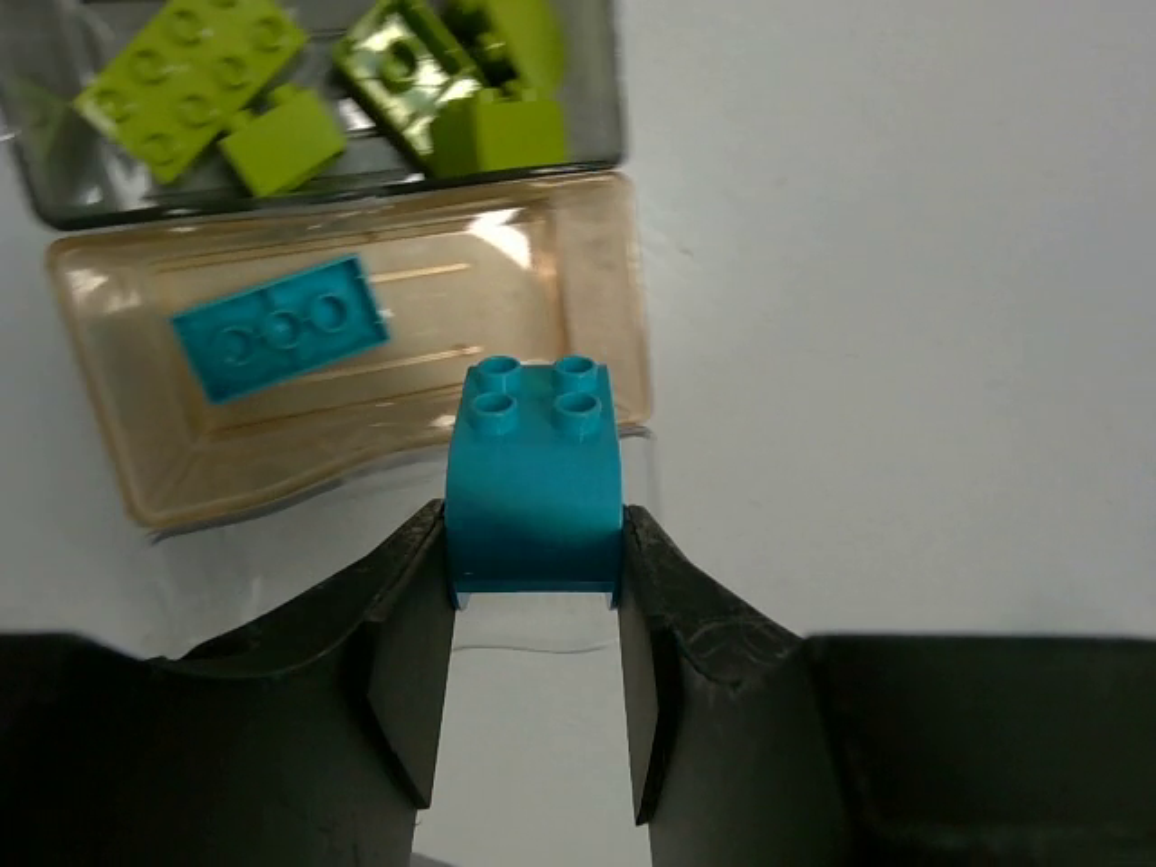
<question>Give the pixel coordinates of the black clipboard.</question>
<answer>This photo doesn't show any black clipboard.</answer>
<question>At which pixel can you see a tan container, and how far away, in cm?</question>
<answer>(605, 244), 23.3 centimeters</answer>
